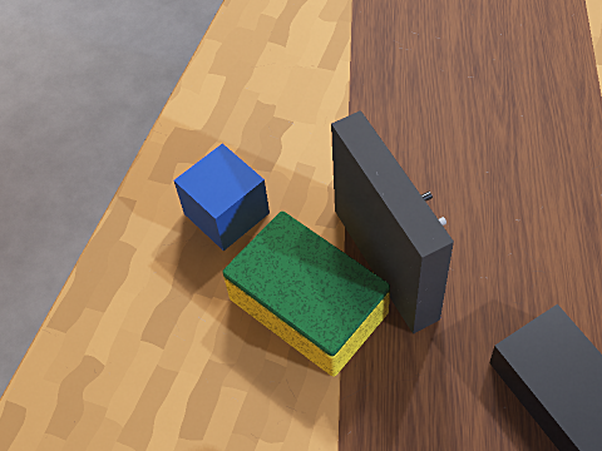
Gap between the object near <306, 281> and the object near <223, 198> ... 0.024 metres
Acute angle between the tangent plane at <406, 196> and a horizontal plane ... 0°
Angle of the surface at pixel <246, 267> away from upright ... 90°
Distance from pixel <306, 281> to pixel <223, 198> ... 0.084 metres
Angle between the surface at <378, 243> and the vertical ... 0°
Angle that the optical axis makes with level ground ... 59°
